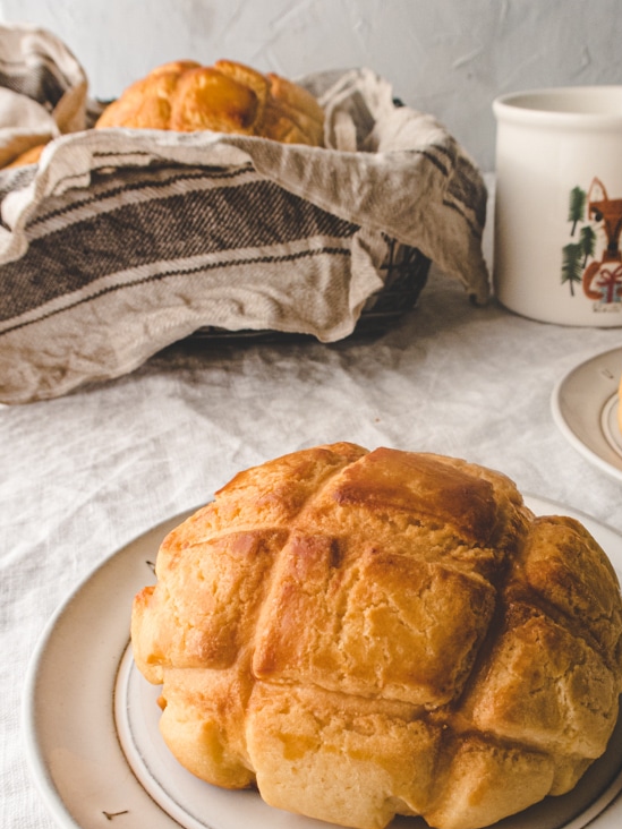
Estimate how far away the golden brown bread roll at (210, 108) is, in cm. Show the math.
Edge pixels: (103, 110), (324, 131)
Actual span ≈ 9.3 cm
Span in pixels = √((324 − 103)² + (131 − 110)²) = 222 px
Focal length ≈ 1260 px
Depth = focal length × actual span ÷ span in pixels = 1260 × 9.3 ÷ 222 = 52.8 cm
